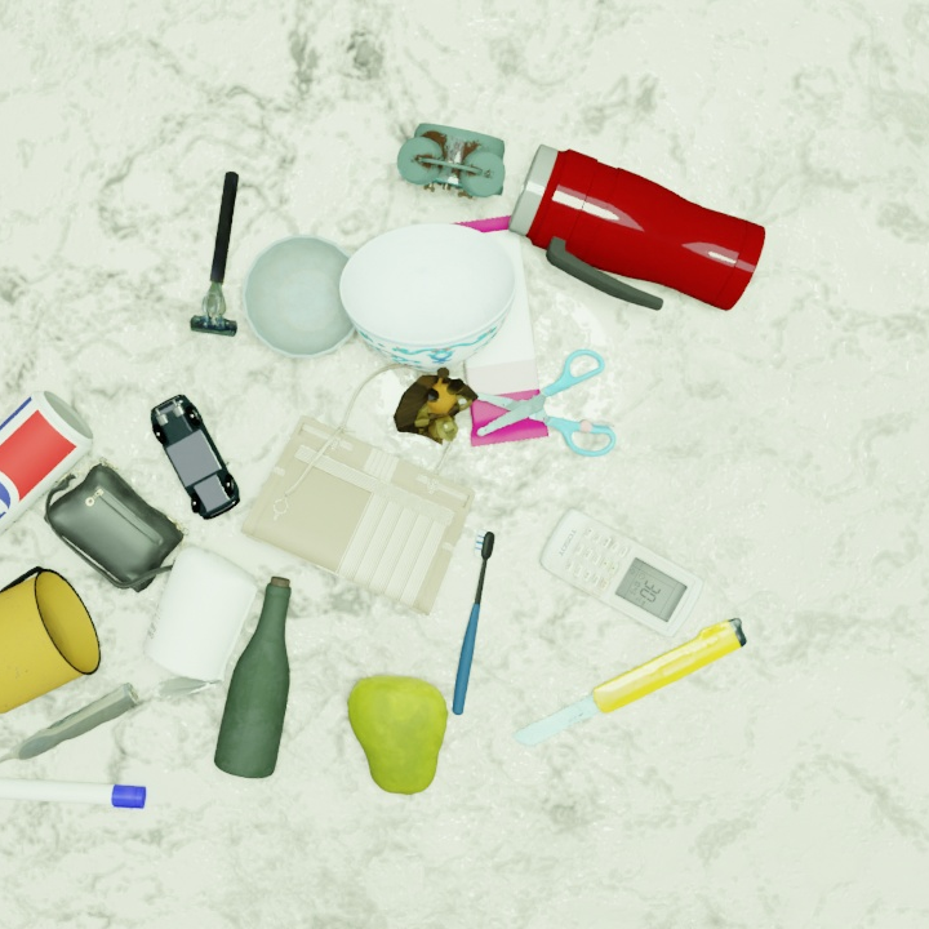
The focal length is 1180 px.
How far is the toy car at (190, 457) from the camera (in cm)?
104.6
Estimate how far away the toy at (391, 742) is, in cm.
103.9
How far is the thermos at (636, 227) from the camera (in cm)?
98.9
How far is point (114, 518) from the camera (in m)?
1.011
